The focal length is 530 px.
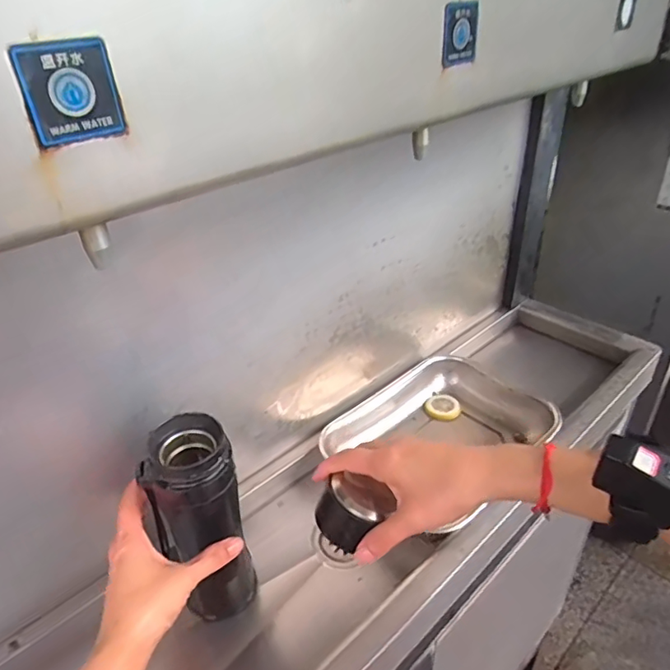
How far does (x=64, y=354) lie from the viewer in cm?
47.0

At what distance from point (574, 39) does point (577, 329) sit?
44.9 cm

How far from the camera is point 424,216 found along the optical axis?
68.8cm

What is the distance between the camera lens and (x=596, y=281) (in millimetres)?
1325

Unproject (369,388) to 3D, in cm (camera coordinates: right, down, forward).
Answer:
(5.0, 7.5, 75.0)

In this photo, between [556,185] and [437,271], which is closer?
[437,271]

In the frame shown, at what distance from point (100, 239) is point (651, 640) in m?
1.646

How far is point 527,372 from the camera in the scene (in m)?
0.970

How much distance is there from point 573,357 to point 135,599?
78.1 centimetres

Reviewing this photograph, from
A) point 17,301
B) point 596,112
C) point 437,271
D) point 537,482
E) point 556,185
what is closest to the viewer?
point 537,482

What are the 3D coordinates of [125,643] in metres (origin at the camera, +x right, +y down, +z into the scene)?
(-0.144, 0.211, 0.361)

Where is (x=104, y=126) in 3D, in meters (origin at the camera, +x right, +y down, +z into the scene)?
(-0.114, -0.103, 0.261)

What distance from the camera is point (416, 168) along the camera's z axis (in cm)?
64.8

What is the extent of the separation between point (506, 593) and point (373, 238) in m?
1.006

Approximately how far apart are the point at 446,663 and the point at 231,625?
82.6cm

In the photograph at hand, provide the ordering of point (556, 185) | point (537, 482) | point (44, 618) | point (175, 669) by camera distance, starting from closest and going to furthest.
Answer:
1. point (537, 482)
2. point (44, 618)
3. point (175, 669)
4. point (556, 185)

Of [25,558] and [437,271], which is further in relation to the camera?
[437,271]

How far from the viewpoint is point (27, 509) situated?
0.475 m

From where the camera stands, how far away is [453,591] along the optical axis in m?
0.582

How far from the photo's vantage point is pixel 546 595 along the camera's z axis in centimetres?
122.1

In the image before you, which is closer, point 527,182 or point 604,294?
point 527,182

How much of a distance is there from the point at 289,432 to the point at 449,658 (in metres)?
0.873

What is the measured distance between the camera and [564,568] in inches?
48.10
